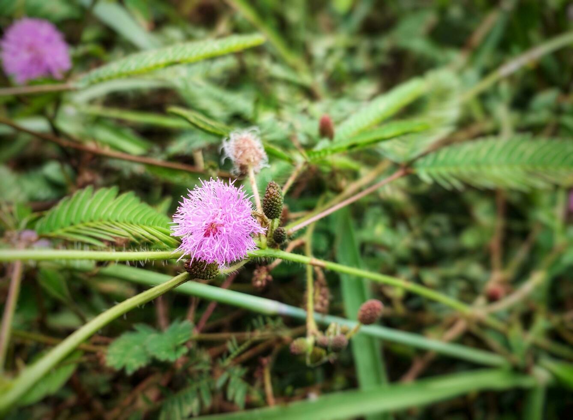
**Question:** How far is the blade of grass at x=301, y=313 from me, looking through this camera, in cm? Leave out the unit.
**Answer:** 12.5

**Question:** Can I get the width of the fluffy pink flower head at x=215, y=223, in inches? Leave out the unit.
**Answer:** 0.6

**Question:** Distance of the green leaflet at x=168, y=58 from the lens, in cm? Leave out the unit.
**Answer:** 12.5

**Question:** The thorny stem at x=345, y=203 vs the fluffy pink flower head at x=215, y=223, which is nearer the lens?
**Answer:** fluffy pink flower head

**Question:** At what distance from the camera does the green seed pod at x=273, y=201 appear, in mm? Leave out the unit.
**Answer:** 92

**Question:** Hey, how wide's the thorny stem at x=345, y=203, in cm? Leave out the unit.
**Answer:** 0.1

